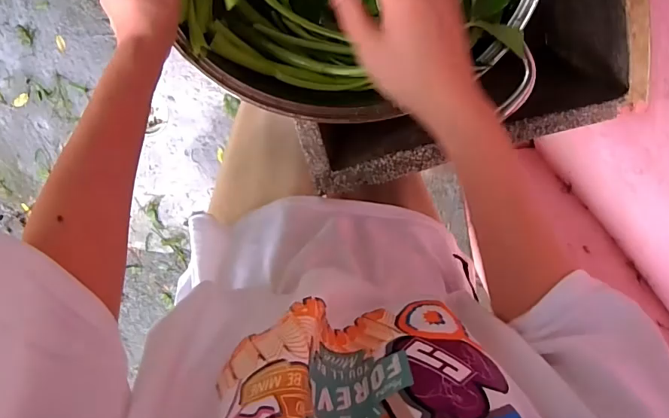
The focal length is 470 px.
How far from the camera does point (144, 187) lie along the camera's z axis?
1429 millimetres

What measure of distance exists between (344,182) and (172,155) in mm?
964

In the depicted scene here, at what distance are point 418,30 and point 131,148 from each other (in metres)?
0.208

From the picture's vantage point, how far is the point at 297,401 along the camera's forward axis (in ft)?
0.664

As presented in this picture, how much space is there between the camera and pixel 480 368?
0.246m

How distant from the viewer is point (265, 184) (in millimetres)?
607

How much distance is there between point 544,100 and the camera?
1.776ft

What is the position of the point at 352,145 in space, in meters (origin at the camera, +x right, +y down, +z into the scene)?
(0.023, -0.080, 0.582)

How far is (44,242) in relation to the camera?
0.230 m

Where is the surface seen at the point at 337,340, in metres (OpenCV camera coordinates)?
(0.001, 0.088, 0.302)

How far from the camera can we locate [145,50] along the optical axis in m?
0.298

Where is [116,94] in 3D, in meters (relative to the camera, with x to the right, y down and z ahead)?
(-0.145, -0.075, 0.276)

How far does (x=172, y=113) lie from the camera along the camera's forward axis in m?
1.299

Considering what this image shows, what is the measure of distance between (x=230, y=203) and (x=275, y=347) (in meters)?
0.385

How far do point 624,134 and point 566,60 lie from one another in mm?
145

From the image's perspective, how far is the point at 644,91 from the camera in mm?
489
